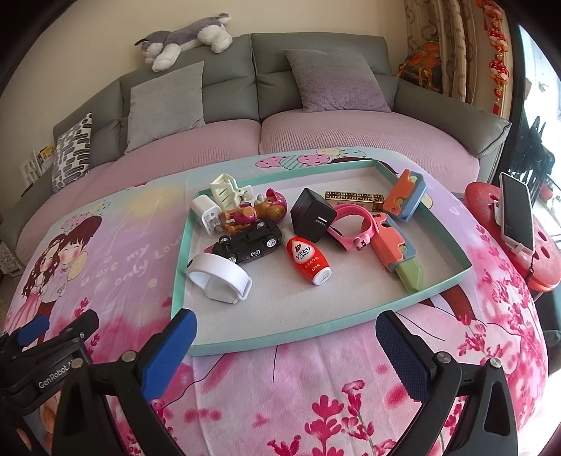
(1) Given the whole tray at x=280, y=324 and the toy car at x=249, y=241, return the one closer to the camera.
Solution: the whole tray
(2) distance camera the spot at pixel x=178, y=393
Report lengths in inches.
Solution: about 5.5 inches
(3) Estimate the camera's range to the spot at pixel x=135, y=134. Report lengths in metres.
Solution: about 0.696 metres
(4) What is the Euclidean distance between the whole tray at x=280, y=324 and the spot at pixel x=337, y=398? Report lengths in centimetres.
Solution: about 8.2 centimetres
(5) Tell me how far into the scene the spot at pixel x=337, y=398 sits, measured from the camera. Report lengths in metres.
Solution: about 0.132 metres
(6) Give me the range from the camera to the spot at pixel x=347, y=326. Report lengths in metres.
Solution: about 0.165 metres
